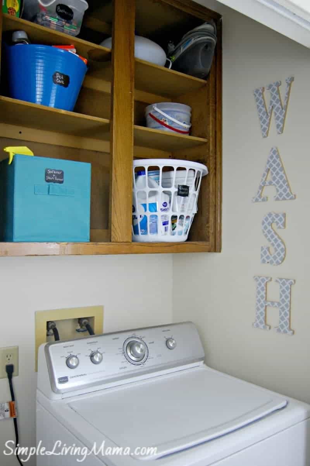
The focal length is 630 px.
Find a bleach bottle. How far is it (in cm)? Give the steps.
Position in the image: (151, 206)
Endpoints: (144, 170), (152, 234)
Size in pixels = √((152 − 144)² + (234 − 170)²) = 64 px
Physical size ≈ 22.6 cm
Distance = focal length × physical size / size in pixels = 630 × 22.6 / 64 = 222.5 cm
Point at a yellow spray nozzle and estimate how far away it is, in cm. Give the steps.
Position in the image: (18, 151)
Endpoints: (4, 150), (31, 150)
Size in pixels = 31 − 4 = 27 px
Physical size ≈ 8.6 cm
Distance = focal length × physical size / size in pixels = 630 × 8.6 / 27 = 200.7 cm
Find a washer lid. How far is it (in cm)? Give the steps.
Position in the image: (177, 410)
Endpoints: (71, 408), (285, 400)
Size in pixels = √((285 − 71)² + (408 − 400)²) = 214 px
Physical size ≈ 65.9 cm
Distance = focal length × physical size / size in pixels = 630 × 65.9 / 214 = 194.0 cm
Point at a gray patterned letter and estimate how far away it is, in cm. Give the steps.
Position in the image: (272, 105)
Endpoints: (265, 137), (279, 81)
Size in pixels = √((279 − 265)² + (137 − 81)²) = 58 px
Physical size ≈ 19.9 cm
Distance = focal length × physical size / size in pixels = 630 × 19.9 / 58 = 216.2 cm
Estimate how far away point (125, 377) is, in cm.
211.0
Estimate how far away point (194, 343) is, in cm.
232.6
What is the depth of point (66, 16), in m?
2.017
